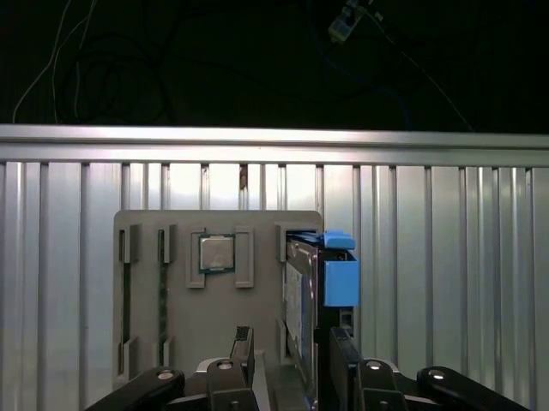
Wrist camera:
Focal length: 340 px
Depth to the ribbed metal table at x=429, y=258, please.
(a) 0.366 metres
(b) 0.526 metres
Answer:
(a) 0.366 metres
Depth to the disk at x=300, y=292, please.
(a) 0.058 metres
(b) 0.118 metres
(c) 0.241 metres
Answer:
(c) 0.241 metres
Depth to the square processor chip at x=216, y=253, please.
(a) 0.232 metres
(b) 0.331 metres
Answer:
(b) 0.331 metres
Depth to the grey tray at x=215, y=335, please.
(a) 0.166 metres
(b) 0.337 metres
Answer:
(b) 0.337 metres
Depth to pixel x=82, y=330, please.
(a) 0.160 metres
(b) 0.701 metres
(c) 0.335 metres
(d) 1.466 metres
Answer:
(c) 0.335 metres
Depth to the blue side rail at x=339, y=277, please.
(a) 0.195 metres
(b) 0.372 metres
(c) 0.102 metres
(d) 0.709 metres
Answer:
(a) 0.195 metres
